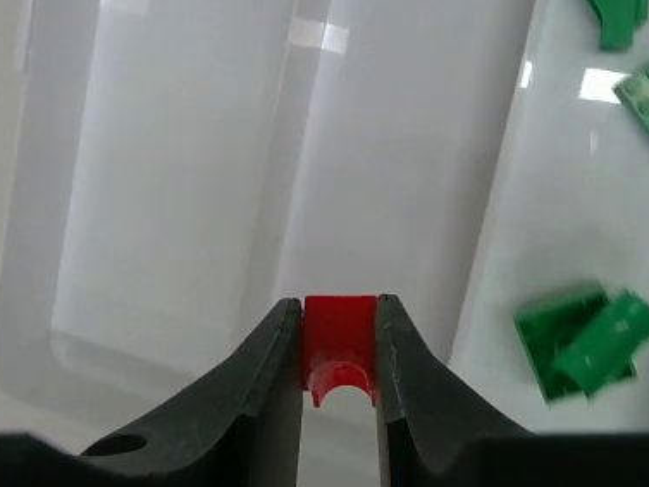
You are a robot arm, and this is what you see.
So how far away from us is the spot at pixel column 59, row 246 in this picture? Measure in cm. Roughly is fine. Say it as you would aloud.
thirty-one centimetres

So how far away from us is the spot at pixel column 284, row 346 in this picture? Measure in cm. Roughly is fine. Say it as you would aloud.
eleven centimetres

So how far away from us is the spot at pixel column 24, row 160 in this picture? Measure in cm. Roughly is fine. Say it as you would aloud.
twenty-eight centimetres

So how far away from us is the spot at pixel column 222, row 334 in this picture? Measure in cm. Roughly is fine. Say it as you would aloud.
twenty-nine centimetres

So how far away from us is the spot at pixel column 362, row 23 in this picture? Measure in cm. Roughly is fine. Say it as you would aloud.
twenty-five centimetres

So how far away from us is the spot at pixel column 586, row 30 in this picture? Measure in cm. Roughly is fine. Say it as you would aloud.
twenty-three centimetres

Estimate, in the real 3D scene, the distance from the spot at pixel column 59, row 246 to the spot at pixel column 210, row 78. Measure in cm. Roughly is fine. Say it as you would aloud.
ten centimetres

